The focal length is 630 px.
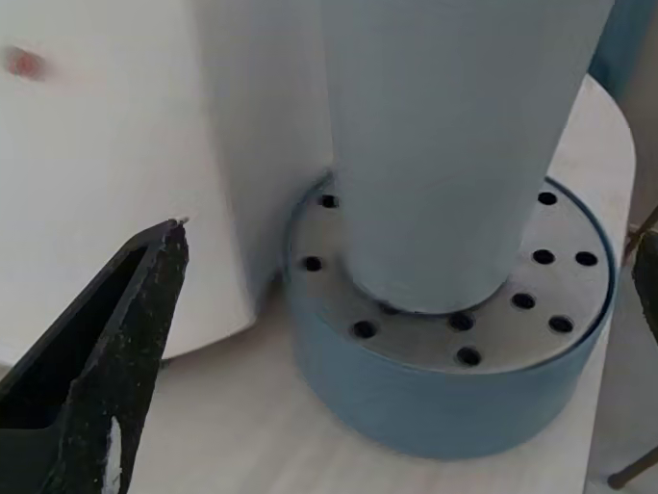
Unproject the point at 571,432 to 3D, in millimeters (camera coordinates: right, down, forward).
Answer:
(92, 70, 233)

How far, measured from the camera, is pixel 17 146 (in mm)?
195

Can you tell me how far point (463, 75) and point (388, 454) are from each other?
0.475ft

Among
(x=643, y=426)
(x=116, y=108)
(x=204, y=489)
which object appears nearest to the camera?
(x=116, y=108)

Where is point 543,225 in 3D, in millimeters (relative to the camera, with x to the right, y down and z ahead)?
(87, -9, 251)

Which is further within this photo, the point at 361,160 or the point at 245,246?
the point at 245,246

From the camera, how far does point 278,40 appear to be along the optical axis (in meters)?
0.206

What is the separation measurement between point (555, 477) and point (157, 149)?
0.578 feet

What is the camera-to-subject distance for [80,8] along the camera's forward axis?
164 millimetres

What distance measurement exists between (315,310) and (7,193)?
0.352 feet

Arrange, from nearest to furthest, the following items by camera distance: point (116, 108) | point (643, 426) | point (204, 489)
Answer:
point (116, 108)
point (204, 489)
point (643, 426)

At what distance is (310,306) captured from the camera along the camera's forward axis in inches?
8.80

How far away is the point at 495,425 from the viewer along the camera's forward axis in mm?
214

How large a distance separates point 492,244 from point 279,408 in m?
0.111

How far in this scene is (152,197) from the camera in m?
0.207

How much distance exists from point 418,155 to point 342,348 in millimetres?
76

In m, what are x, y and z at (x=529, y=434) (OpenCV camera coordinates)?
(0.074, 0.068, 0.226)

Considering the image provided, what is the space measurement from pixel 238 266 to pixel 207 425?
6.7cm

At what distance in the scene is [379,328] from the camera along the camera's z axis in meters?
0.214

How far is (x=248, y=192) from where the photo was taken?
22.3 centimetres

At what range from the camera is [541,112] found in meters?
0.162

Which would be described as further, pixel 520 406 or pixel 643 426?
pixel 643 426

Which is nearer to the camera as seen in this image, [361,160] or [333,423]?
[361,160]
